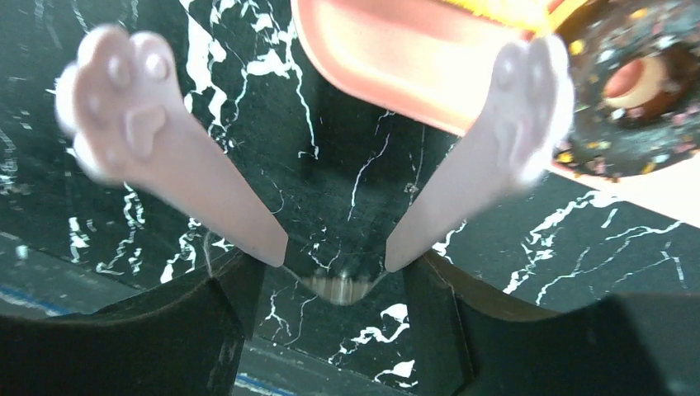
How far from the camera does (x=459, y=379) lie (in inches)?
2.90

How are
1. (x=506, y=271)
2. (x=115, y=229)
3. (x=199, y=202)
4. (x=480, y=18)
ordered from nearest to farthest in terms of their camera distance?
(x=199, y=202)
(x=480, y=18)
(x=506, y=271)
(x=115, y=229)

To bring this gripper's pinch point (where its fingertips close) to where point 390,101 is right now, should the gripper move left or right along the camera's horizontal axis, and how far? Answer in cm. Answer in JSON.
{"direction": "right", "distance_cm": 2.4}

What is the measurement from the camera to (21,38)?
16.6 cm

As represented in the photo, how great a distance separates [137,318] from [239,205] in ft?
0.153

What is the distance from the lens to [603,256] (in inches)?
7.14

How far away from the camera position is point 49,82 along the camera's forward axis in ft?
0.579

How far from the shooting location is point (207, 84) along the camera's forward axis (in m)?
0.164

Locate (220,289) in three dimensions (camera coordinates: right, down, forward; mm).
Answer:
(-35, 24, 96)

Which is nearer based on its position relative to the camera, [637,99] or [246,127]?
[637,99]

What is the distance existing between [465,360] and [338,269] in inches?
5.87

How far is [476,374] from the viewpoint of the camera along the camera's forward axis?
2.55 inches

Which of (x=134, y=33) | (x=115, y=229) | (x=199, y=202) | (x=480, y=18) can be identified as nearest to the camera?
(x=199, y=202)

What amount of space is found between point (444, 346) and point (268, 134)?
0.419 feet

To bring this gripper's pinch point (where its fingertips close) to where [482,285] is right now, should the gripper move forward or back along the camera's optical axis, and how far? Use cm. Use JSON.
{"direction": "back", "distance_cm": 5.7}

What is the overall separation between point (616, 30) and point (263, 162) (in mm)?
148

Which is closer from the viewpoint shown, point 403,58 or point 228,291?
point 228,291

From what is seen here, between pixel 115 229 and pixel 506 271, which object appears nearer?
pixel 506 271

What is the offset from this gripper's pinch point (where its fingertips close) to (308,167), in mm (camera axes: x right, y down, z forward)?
(-13, -35, 31)

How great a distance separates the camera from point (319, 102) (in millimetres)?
161

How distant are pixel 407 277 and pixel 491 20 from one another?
0.328ft

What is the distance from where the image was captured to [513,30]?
0.131 m

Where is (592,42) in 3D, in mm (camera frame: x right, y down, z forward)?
(71, -47, 104)

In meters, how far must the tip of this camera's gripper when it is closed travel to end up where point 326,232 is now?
0.053

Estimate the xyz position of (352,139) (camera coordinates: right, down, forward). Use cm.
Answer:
(0.1, -2.9, 16.8)

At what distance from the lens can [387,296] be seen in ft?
0.728

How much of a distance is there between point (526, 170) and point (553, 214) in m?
0.127
